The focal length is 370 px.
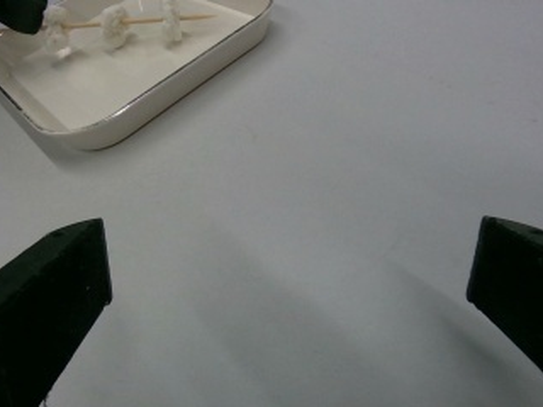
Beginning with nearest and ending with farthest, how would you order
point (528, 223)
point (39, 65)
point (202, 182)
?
point (528, 223) < point (202, 182) < point (39, 65)

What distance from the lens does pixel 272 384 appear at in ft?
0.345

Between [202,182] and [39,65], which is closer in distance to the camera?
[202,182]

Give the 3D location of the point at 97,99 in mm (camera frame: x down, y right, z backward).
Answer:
(-58, -97, -201)

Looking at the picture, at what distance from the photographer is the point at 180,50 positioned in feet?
0.716

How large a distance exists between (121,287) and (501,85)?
7.03 inches

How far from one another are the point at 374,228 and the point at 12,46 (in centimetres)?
26.1

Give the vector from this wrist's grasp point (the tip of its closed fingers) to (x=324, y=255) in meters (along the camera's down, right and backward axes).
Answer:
(0.011, 0.015, -0.015)

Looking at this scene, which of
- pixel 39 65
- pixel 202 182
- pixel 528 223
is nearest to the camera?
pixel 528 223

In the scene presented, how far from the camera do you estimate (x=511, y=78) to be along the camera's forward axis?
167 mm

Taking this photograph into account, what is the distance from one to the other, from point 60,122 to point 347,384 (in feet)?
0.616

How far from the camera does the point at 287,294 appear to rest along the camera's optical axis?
4.76 inches

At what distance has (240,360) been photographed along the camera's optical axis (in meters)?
0.110

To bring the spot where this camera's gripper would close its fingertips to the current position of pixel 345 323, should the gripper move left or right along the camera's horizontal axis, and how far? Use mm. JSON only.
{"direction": "right", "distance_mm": 19}

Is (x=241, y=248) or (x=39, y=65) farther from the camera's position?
(x=39, y=65)

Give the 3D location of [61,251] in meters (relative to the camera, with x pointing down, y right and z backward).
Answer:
(0.009, -0.041, -0.070)

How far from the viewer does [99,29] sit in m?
0.254

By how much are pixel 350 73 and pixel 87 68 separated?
0.159 m

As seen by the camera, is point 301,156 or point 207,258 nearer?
point 207,258

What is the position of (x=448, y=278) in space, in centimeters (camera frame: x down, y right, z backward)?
(2.3, 5.5, -11.7)

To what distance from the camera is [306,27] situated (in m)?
0.217

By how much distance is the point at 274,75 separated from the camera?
193 millimetres

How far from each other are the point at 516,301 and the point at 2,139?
0.780ft

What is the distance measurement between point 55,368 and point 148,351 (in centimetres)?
5.2

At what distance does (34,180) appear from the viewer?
17.1 cm

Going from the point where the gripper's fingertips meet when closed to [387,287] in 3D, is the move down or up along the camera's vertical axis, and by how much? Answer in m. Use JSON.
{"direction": "down", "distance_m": 0.020}

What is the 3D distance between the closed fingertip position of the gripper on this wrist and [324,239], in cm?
2.5
